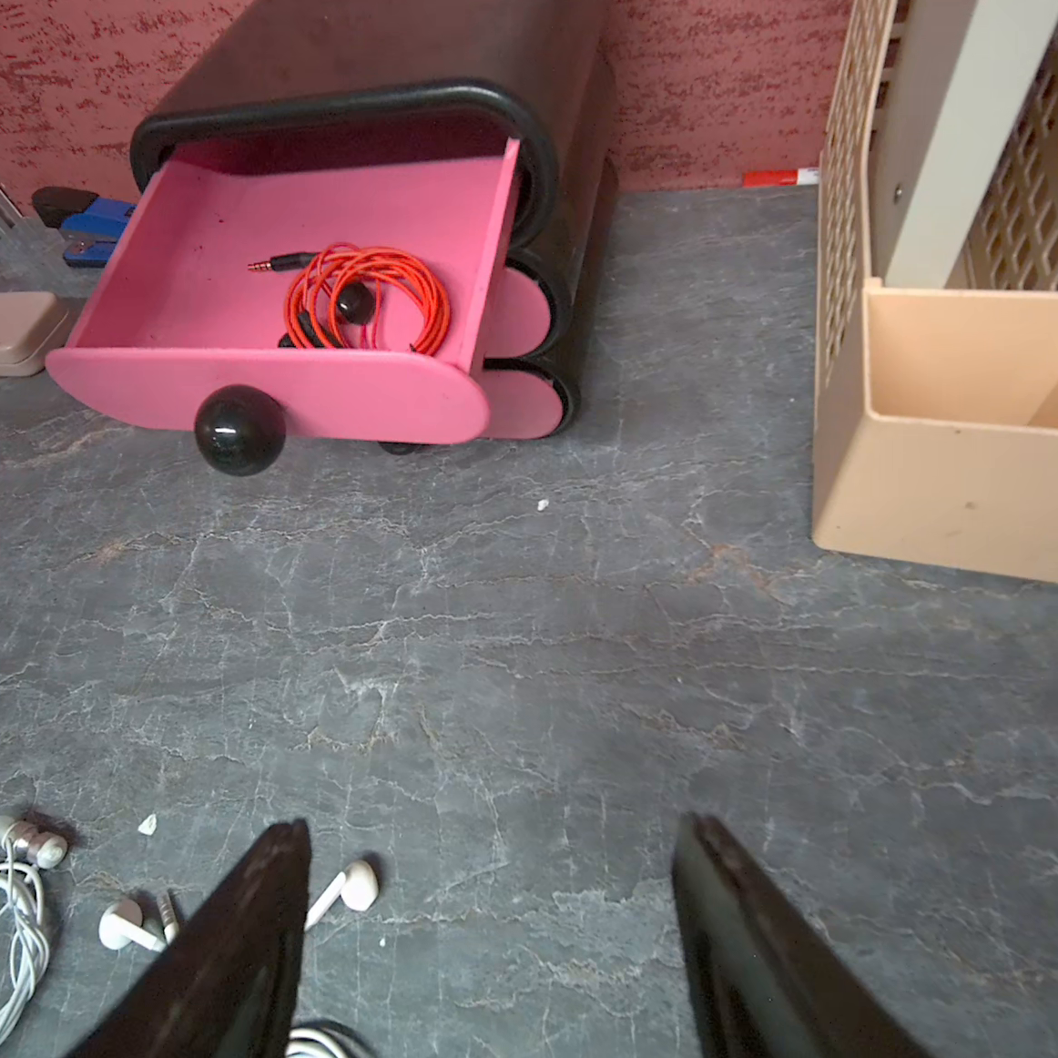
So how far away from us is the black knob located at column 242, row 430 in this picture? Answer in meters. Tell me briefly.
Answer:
The black knob located at column 242, row 430 sits 0.209 m from the camera.
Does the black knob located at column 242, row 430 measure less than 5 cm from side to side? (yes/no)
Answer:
Yes.
